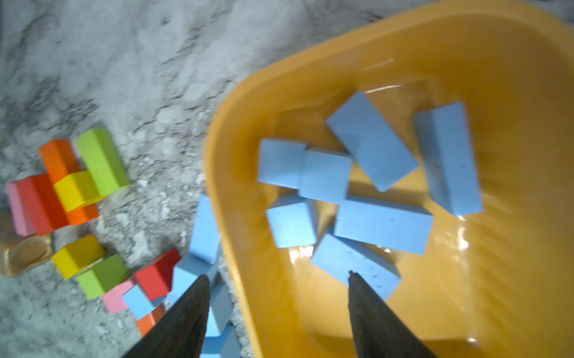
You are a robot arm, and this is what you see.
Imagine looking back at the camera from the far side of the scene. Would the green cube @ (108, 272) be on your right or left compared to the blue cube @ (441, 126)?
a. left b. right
b

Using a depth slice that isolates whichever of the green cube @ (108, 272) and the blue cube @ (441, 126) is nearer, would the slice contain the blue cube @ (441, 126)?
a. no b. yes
b

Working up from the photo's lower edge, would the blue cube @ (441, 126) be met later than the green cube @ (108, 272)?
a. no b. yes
b

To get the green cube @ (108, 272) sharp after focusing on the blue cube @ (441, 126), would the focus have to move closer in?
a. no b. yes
a

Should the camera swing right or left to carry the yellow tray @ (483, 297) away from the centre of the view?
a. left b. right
a

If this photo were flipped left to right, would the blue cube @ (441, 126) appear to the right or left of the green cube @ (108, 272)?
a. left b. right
a

